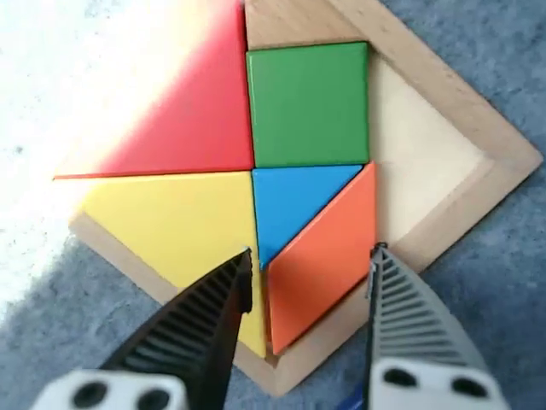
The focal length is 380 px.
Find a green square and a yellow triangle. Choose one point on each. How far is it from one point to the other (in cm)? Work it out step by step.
Green square: at (309, 104), depth: about 11.7 cm
Yellow triangle: at (180, 231), depth: about 13.3 cm
Difference across the image: about 5.8 cm
Depth difference = 13.3 - 11.7 = 1.6 cm
Distance = sqrt(difference across the image^2 + depth difference^2) = sqrt(5.8^2 + 1.6^2) = 6.0 cm
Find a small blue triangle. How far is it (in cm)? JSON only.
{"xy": [290, 205], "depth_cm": 12.4}
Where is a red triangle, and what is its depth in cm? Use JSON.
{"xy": [197, 120], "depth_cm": 12.3}
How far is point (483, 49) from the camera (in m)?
0.113
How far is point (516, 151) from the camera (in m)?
0.115
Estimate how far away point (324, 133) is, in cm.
11.8
